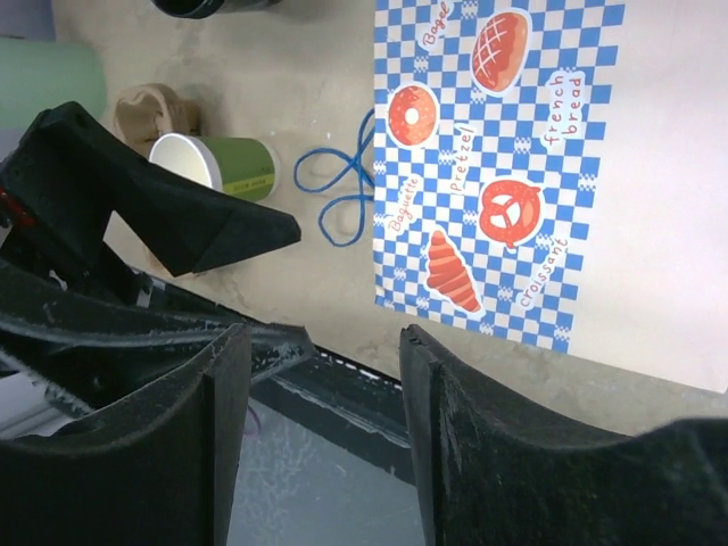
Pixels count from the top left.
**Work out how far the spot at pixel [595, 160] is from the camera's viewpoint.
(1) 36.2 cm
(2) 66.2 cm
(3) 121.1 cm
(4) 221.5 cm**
(1)

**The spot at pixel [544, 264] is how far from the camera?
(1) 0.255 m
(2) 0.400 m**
(2)

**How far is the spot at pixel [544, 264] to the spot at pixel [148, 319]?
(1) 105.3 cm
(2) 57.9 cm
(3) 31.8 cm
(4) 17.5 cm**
(3)

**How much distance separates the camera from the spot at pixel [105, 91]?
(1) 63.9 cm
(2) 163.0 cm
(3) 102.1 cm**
(1)

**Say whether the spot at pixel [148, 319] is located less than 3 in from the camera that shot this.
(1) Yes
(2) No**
(2)

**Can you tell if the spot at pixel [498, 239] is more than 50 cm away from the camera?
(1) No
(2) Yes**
(1)

